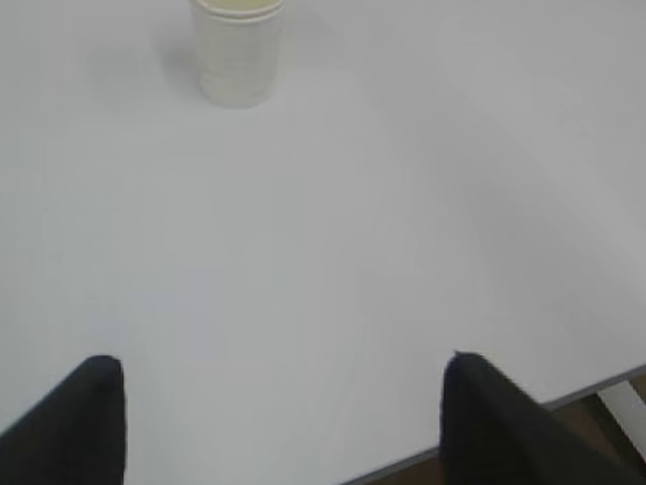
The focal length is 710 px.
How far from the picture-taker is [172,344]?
0.39 meters

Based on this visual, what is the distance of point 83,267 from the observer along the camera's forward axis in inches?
16.29

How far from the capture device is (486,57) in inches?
21.82

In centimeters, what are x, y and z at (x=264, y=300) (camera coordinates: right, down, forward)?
(-3.4, 3.4, 41.2)

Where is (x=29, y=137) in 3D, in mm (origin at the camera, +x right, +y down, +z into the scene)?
(-197, -70, 468)

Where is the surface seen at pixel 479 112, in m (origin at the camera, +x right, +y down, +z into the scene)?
(0.111, -0.093, 0.519)

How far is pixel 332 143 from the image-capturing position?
19.26 inches

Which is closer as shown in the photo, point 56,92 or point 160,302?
point 160,302

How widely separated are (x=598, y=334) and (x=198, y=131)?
0.917ft

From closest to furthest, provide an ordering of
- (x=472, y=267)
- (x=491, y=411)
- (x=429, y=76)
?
1. (x=491, y=411)
2. (x=472, y=267)
3. (x=429, y=76)

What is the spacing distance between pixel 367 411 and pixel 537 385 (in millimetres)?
94

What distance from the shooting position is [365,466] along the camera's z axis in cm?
36.3

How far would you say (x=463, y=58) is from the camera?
1.812ft

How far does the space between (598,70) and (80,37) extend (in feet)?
1.29

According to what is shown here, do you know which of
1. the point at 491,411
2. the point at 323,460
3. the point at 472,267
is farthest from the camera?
the point at 472,267

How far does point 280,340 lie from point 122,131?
19.0 cm

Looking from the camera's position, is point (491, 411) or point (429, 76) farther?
point (429, 76)

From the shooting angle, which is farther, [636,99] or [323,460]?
[636,99]

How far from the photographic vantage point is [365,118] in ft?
1.66

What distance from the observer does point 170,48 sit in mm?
532

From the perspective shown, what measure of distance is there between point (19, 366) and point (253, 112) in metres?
0.23

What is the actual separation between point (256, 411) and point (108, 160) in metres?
0.20

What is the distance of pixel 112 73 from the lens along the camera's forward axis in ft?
1.68
